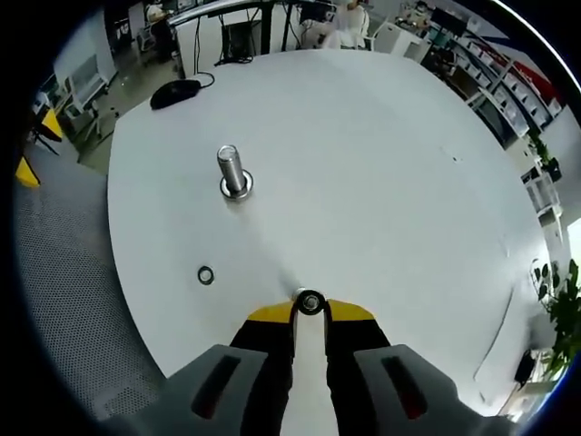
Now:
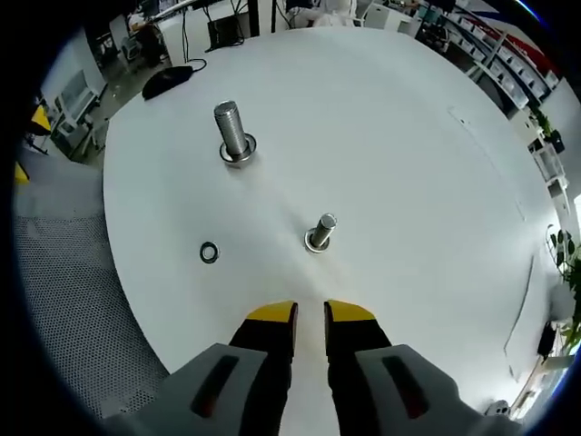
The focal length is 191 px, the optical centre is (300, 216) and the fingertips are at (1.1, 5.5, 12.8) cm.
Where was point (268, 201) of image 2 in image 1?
[261, 235]
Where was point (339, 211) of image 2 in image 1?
[327, 245]
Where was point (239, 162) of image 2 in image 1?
[237, 198]
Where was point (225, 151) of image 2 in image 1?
[225, 185]
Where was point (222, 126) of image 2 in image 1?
[224, 168]
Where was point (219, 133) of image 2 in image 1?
[220, 171]
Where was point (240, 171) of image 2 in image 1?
[237, 205]
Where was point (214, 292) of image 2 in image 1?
[209, 309]
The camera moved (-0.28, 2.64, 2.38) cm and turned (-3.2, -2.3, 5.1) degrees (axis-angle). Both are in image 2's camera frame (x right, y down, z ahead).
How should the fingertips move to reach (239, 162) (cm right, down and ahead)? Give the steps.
In image 1: (237, 198)
Lens distortion: too large to triangulate
Estimated depth ≈ 16.8 cm
Right of the camera ≈ -5.8 cm
Down from the camera ≈ -5.1 cm
From the fingertips = (right, down, depth) - fingertips = (-5.8, -5.1, 16.8) - (1.1, 5.5, 12.8) = (-6.9, -10.6, 4.0) cm
If I closed now, would that point be between the fingertips? no
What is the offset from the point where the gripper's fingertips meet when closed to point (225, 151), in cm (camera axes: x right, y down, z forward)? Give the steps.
In image 1: (225, 185)
Lens distortion: too large to triangulate
Estimated depth ≈ 16.9 cm
Right of the camera ≈ -7.4 cm
Down from the camera ≈ -6.4 cm
From the fingertips = (right, down, depth) - fingertips = (-7.4, -6.4, 16.9) - (1.1, 5.5, 12.8) = (-8.5, -11.9, 4.1) cm
If I closed now, would that point be between the fingertips? no
